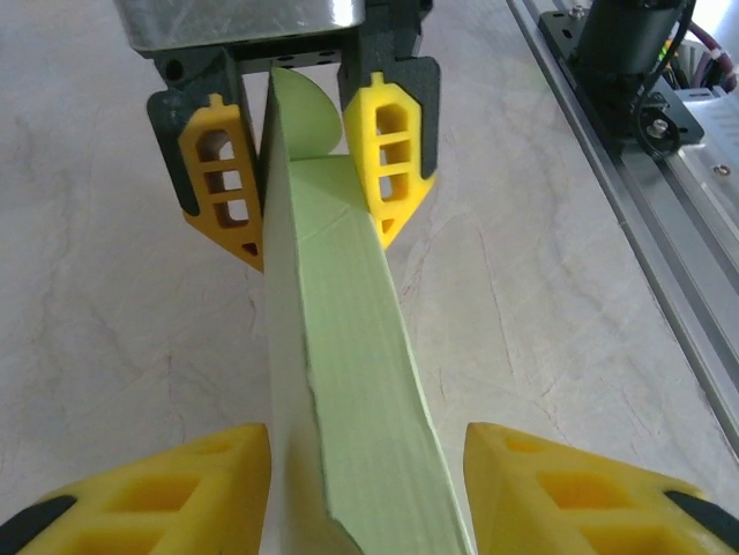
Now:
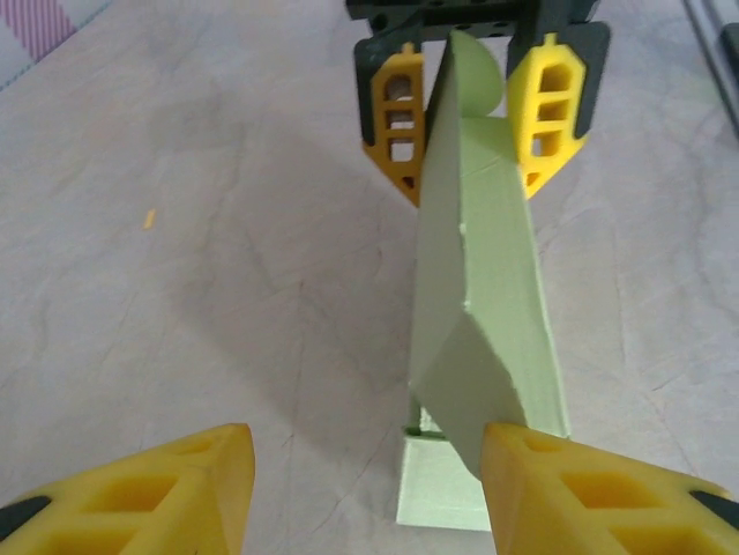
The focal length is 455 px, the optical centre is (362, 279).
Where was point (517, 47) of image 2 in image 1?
[346, 82]
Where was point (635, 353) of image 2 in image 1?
[520, 360]
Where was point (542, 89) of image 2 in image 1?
[379, 132]
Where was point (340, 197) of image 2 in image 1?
[197, 244]
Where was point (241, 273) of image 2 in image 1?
[94, 359]
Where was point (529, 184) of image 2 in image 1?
[385, 232]
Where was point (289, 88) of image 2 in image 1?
[117, 120]
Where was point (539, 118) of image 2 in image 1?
[382, 161]
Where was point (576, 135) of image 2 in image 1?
[424, 176]
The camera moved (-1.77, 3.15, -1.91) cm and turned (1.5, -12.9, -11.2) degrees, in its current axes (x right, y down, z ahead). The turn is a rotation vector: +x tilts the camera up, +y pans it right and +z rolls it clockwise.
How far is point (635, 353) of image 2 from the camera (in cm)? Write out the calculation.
In image 1: (520, 360)
Lens distortion: small
Without the rotation = (520, 360) rotated by (-1.5, 12.9, 11.2) degrees = (624, 425)
Shift in y = 425 − 353 = 72 px
Pixels from centre = 425 − 279 = 146 px
Depth = (focal length × move down − pixels from centre × move ahead) / shift = (455 × 3.15 − 146 × (-1.91)) / 72 = (1433.25 − (-278.86)) / 72 = 1712.11 / 72 = 23.8 cm
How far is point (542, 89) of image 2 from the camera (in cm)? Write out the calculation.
In image 1: (379, 132)
Lens distortion: small
Without the rotation = (379, 132) rotated by (-1.5, 12.9, 11.2) degrees = (512, 156)
Shift in y = 156 − 89 = 67 px
Pixels from centre = 156 − 279 = -123 px
Depth = (focal length × move down − pixels from centre × move ahead) / shift = (455 × 3.15 − (-123) × (-1.91)) / 67 = (1433.25 − 234.93) / 67 = 1198.32 / 67 = 17.9 cm
